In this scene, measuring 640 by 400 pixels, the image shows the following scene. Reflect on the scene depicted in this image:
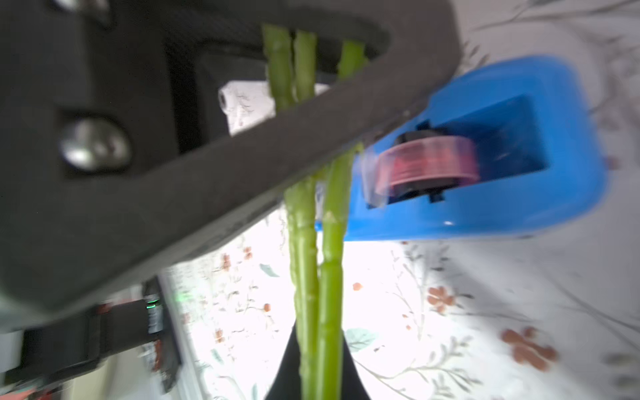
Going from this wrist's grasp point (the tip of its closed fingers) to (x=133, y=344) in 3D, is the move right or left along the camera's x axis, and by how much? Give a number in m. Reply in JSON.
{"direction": "left", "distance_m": 0.272}

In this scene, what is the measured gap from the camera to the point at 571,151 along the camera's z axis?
0.063 meters

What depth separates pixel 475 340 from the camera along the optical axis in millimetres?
109

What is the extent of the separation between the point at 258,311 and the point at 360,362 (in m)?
0.110

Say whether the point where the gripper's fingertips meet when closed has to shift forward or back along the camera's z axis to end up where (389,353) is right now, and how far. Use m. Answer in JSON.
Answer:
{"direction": "forward", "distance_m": 0.039}

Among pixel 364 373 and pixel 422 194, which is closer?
pixel 422 194

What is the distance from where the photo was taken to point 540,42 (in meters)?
0.102

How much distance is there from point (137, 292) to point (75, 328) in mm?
118

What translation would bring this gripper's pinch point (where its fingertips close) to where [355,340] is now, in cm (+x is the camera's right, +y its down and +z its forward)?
(2.5, 3.9, 5.4)

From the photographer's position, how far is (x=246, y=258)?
0.772ft

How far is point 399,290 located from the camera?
13.4 cm

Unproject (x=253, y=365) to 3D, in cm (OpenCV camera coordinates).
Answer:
(-6.1, 15.2, 21.5)

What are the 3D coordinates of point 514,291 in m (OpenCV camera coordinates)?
(0.090, 0.040, 0.101)

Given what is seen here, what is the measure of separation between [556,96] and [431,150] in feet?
0.121

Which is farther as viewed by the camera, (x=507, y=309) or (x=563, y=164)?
(x=507, y=309)

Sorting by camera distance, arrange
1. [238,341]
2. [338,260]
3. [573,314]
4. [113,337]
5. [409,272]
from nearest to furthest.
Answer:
[338,260], [573,314], [409,272], [238,341], [113,337]

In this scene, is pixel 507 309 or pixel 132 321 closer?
pixel 507 309

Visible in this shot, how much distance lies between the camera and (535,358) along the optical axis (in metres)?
0.096

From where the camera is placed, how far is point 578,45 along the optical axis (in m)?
0.095

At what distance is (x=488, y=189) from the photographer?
73 mm

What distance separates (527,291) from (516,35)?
112 mm

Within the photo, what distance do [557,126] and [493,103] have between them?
0.021 m

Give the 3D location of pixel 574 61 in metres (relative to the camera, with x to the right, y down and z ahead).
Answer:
(0.109, -0.053, 0.095)

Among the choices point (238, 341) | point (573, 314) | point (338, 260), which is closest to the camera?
point (338, 260)

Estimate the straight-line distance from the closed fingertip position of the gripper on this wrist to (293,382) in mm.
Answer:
37

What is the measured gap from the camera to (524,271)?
0.100 metres

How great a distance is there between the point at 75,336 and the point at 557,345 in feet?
1.555
